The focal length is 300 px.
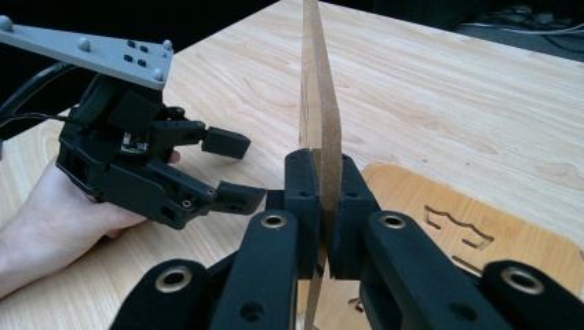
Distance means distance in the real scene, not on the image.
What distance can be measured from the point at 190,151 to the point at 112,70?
0.537 ft

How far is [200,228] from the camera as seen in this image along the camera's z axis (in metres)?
0.242

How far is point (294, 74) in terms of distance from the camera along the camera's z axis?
37.5cm

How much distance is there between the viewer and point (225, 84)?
0.383 meters

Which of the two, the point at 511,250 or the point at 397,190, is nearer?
the point at 511,250

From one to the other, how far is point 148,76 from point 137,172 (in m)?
0.057

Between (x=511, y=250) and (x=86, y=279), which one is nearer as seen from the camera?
(x=511, y=250)

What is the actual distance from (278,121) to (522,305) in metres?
0.284

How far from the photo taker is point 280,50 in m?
0.422

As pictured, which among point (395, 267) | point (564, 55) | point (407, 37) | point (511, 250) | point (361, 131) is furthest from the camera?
point (564, 55)

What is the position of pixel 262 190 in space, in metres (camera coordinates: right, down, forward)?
(-0.022, 0.019, 0.225)

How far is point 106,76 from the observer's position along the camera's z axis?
0.517 ft

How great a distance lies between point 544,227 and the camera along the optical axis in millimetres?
205

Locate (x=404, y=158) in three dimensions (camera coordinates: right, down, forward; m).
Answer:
(0.099, -0.005, 0.262)

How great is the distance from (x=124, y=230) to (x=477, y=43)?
43.8 centimetres

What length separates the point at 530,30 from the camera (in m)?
1.457

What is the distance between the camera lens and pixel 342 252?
0.081 meters
